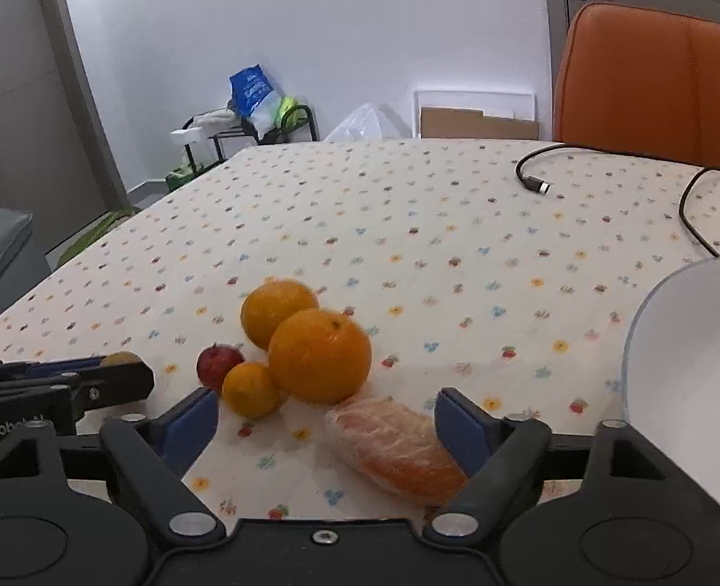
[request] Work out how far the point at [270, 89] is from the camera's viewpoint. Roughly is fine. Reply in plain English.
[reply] The depth of the point at [270, 89] is 1788 mm.
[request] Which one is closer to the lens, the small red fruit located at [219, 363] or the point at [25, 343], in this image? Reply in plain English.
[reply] The nearer to the camera, of the small red fruit located at [219, 363] and the point at [25, 343], is the small red fruit located at [219, 363].
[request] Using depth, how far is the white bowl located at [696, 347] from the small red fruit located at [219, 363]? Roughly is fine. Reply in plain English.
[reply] A straight line from the white bowl located at [696, 347] to the small red fruit located at [219, 363] would be 219 mm long.
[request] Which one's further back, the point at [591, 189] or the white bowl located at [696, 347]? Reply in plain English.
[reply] Of the point at [591, 189] and the white bowl located at [696, 347], the camera is farther from the point at [591, 189].
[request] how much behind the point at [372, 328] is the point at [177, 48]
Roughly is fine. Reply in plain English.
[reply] The additional distance from the camera to the point at [177, 48], beyond the point at [372, 328], is 1696 mm.
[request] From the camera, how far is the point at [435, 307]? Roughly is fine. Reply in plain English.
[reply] The point at [435, 307] appears at a camera distance of 237 mm.
